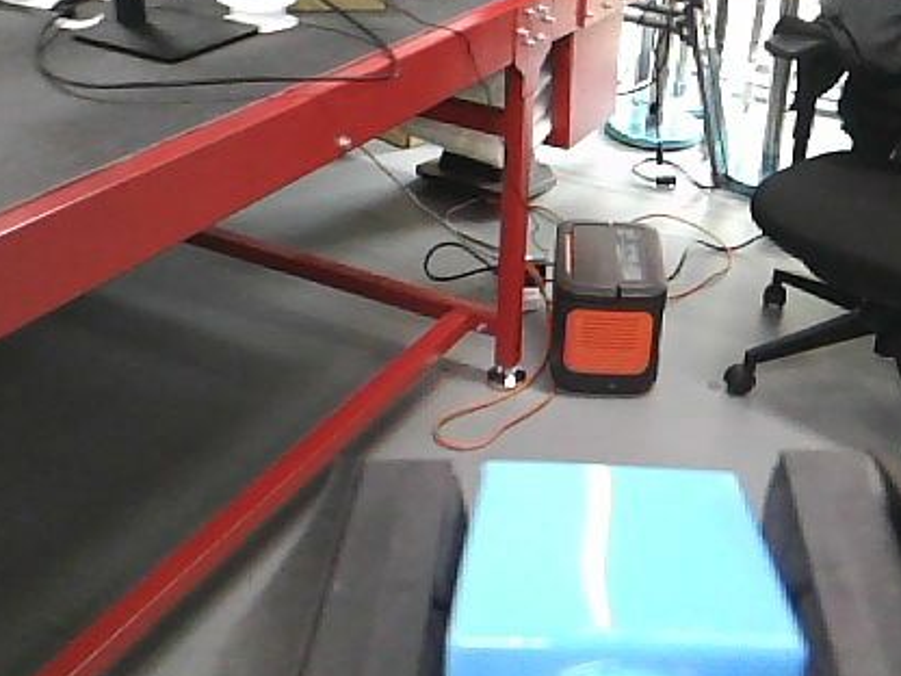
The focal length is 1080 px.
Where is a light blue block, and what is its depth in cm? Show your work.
Pixel: (627, 648)
Endpoints: (449, 630), (798, 630)
Span in the image = 798 − 449 = 349 px
Actual span ≈ 2.7 cm
Depth = focal length × actual span ÷ span in the image = 1080 × 2.7 ÷ 349 = 8.4 cm
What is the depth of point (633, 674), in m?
0.08
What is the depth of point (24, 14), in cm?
148.6
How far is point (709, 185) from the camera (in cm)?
305.2
